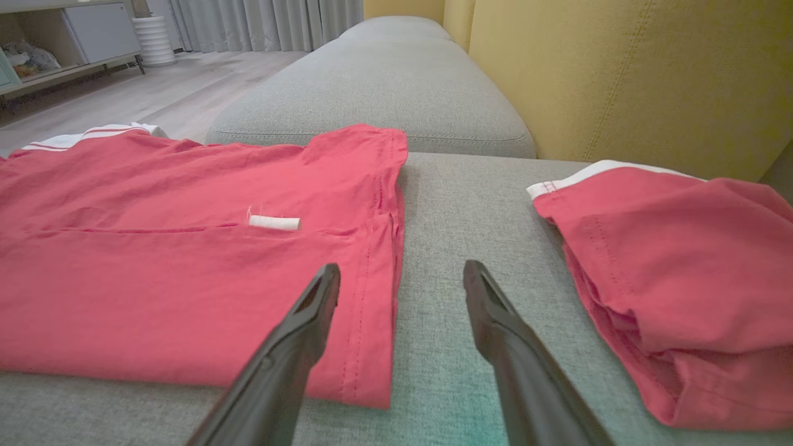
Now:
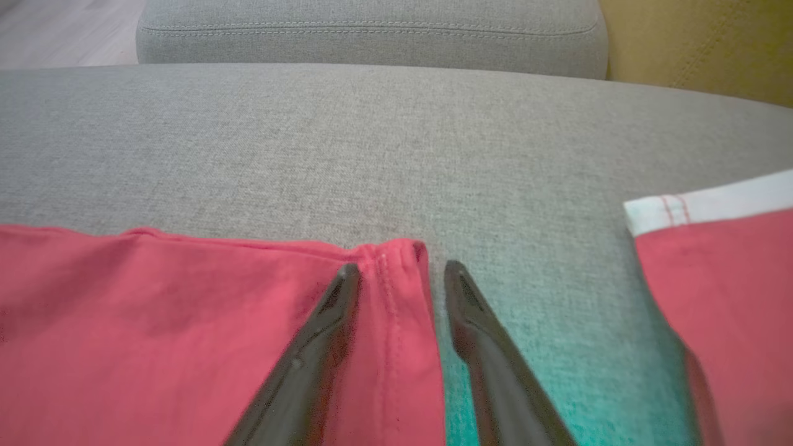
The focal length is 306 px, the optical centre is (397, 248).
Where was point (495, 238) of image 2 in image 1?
[466, 207]
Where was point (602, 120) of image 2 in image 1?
[521, 169]
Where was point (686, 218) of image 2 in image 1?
[554, 188]
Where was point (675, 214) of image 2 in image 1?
[549, 187]
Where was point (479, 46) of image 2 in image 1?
[449, 147]
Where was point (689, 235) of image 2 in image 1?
[555, 193]
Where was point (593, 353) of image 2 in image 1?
[518, 243]
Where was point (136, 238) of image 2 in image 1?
[279, 203]
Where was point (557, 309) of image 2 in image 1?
[499, 230]
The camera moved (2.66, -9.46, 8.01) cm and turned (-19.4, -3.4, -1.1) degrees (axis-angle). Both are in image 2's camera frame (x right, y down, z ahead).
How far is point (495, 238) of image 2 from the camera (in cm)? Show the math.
Match in image 1: (466, 207)
Lens distortion: small
Without the rotation = (466, 207) rotated by (19.4, 3.4, 1.1) degrees = (497, 92)
Disparity in y = 92 − 238 = -146 px
Pixels from centre = 92 − 248 = -156 px
Depth = (focal length × move down − pixels from centre × move ahead) ÷ disparity = (306 × (-9.46) − (-156) × 8.01) ÷ (-146) = (-2894.76 − (-1249.56)) ÷ (-146) = -1645.2 ÷ (-146) = 11.3 cm
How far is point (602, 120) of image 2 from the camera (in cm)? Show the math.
Match in image 1: (521, 169)
Lens distortion: small
Without the rotation = (521, 169) rotated by (19.4, 3.4, 1.1) degrees = (569, 41)
Disparity in y = 41 − 120 = -79 px
Pixels from centre = 41 − 248 = -207 px
Depth = (focal length × move down − pixels from centre × move ahead) ÷ disparity = (306 × (-9.46) − (-207) × 8.01) ÷ (-79) = (-2894.76 − (-1658.07)) ÷ (-79) = -1236.69 ÷ (-79) = 15.7 cm
